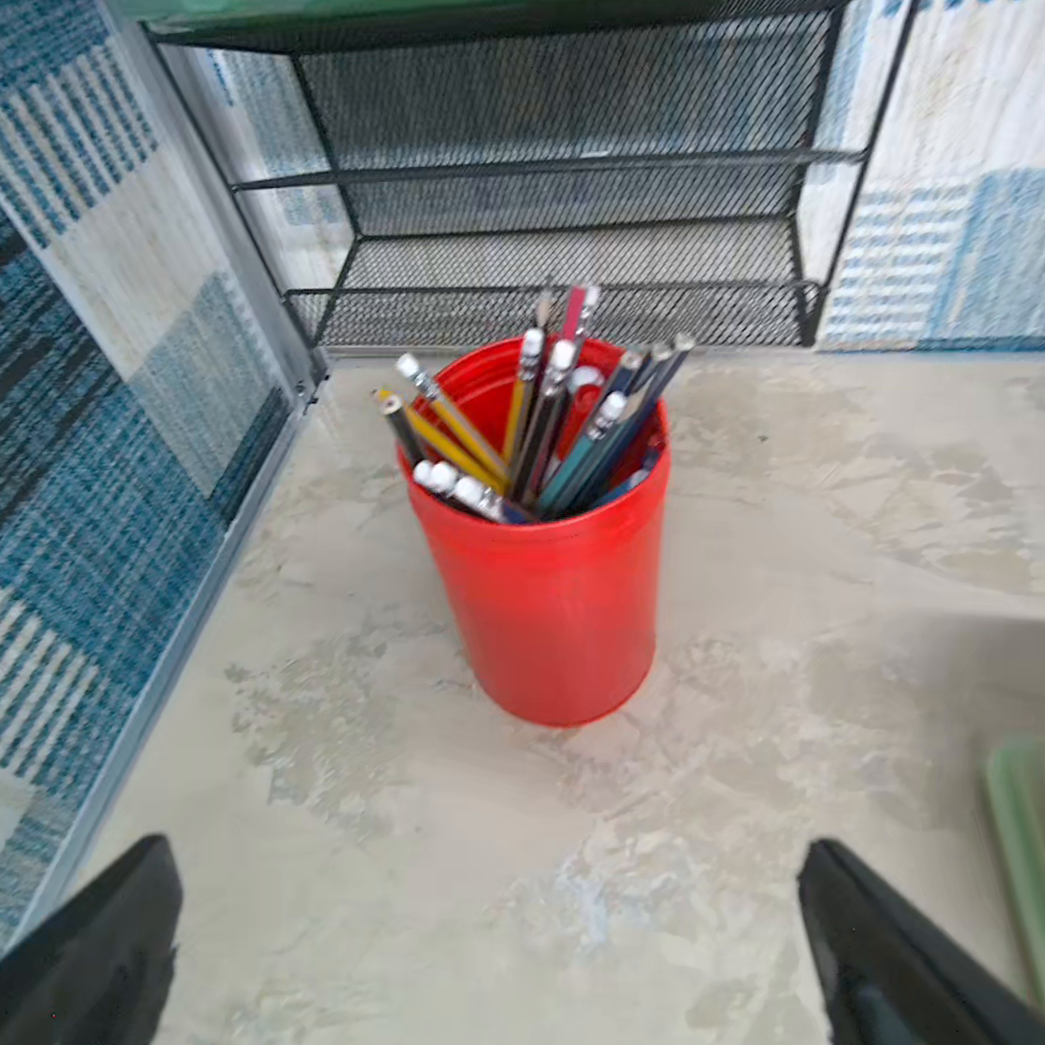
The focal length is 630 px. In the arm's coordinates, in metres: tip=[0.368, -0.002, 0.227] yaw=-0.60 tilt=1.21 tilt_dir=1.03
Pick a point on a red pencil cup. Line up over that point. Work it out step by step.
Red pencil cup: at (548, 589)
Going straight down, the gripper lands at: (574, 1026)
Offset right in the image ≈ 0.006 m (measured parallel to the ground, though from here the point appears left of the landing spot)
Offset up in the image ≈ 0.112 m
Image right, in the arm's axes = (cos(yaw), sin(yaw)) = (cos(-0.60), sin(-0.60)) = (0.825, -0.565)
Image up, in the arm's axes = (-sin(yaw), cos(yaw)) = (0.565, 0.825)
Move = offset right * image right + offset up * image up = 0.006 * (0.825, -0.565) + 0.112 * (0.565, 0.825) = (0.068, 0.089) m
New position = tip + move = (0.368, -0.002) + (0.068, 0.089) = (0.436, 0.087) m
Length of the move = sqrt(0.068^2 + 0.089^2) = 0.112 m
Lined up before moving (within 0.02 m)? 0.112 >= 0.02, so no
